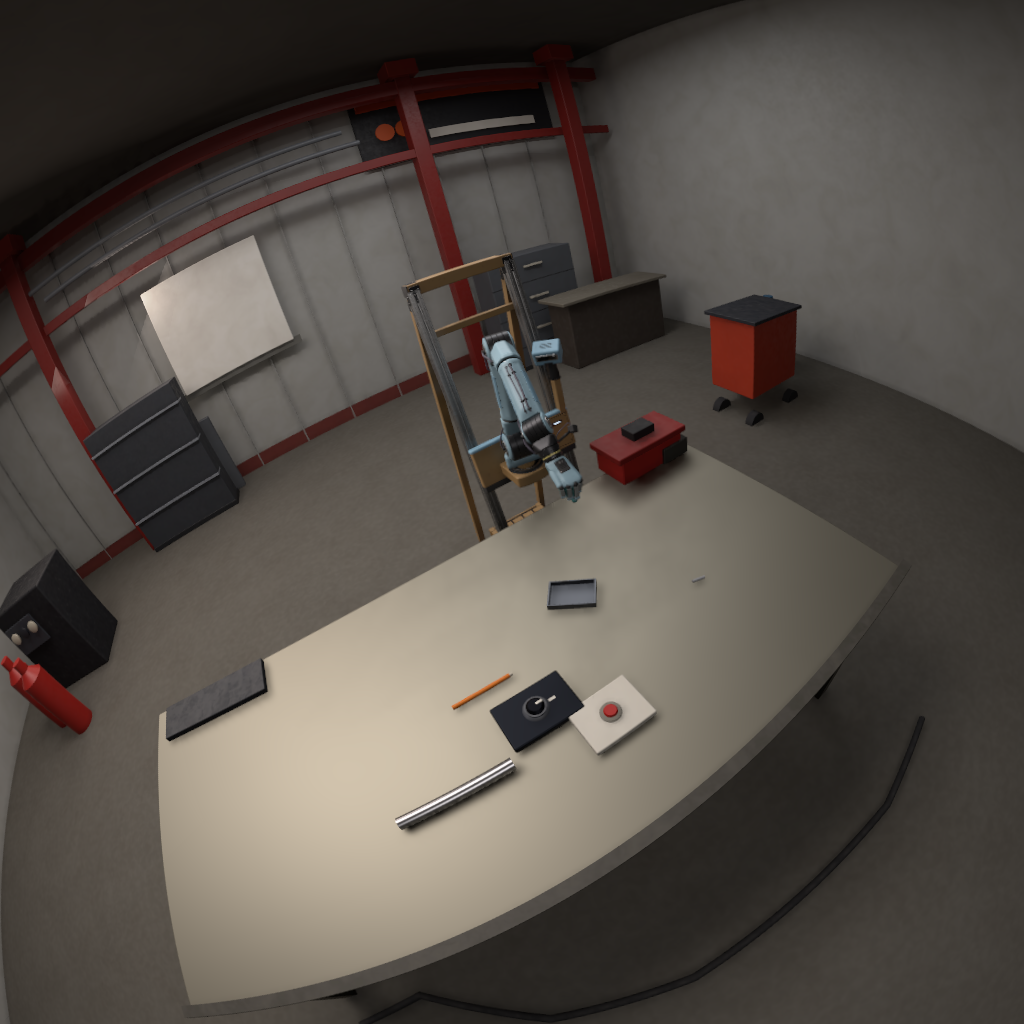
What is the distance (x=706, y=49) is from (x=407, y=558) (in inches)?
229.65

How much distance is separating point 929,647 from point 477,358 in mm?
5152

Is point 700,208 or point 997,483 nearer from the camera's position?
point 997,483

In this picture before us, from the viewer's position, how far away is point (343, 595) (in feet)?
9.505

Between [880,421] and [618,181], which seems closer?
[880,421]

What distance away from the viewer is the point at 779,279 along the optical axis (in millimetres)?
3915

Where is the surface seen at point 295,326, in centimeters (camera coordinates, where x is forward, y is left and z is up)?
(451.9, 246.7, 211.4)

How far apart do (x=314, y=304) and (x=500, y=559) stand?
14.453 ft

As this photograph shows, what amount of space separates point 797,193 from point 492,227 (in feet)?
11.939

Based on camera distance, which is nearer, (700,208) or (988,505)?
(988,505)

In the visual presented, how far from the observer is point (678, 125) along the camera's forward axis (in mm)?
3689

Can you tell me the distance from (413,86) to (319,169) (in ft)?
4.532

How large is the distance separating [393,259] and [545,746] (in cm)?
529.0

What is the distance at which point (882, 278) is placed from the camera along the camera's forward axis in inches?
111.92

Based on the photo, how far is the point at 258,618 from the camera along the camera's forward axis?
289.5cm

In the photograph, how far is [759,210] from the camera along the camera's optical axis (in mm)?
3608

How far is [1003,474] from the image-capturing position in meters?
2.103

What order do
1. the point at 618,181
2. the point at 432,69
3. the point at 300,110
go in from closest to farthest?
the point at 300,110
the point at 432,69
the point at 618,181

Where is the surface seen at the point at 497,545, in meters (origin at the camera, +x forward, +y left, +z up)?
(1.723, 0.055, -0.126)

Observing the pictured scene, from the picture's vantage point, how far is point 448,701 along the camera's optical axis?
1240 mm

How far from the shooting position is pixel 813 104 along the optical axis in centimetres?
230.0

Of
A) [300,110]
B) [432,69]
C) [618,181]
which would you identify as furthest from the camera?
[618,181]

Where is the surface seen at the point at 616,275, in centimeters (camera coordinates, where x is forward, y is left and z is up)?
(619.4, -158.8, 359.4)
